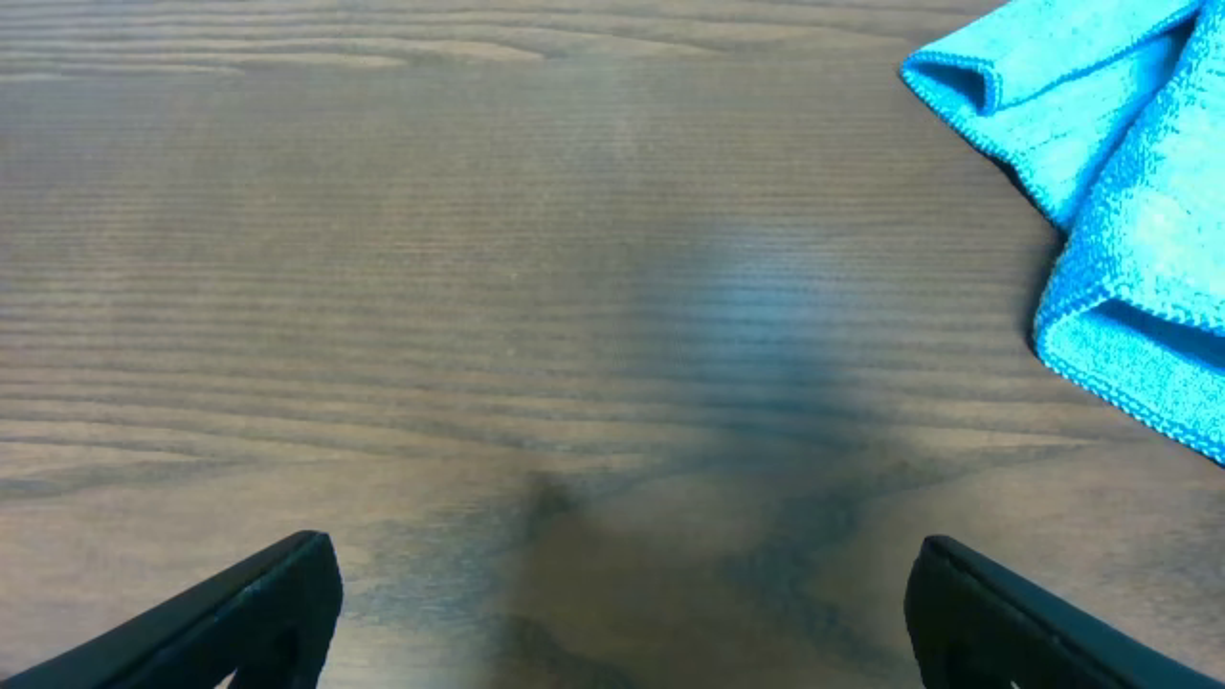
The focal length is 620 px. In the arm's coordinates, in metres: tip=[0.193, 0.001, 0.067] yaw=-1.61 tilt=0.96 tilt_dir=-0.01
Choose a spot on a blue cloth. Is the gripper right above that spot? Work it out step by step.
Blue cloth: at (1074, 85)
Going straight down, the gripper lands at: (624, 617)
Offset right in the image: about 0.178 m
Offset up in the image: about 0.191 m
Image right, in the arm's axes = (cos(yaw), sin(yaw)) = (cos(-1.61), sin(-1.61)) = (-0.039, -0.999)
Image up, in the arm's axes = (-sin(yaw), cos(yaw)) = (0.999, -0.039)
Move = offset right * image right + offset up * image up = 0.178 * (-0.039, -0.999) + 0.191 * (0.999, -0.039) = (0.184, -0.185) m
Goal = tip + move = (0.193, 0.001) + (0.184, -0.185) = (0.377, -0.184) m
Length of the move = sqrt(0.184^2 + (-0.185)^2) = 0.261 m
Lined up (within 0.02 m)? 0.261 >= 0.02, so no
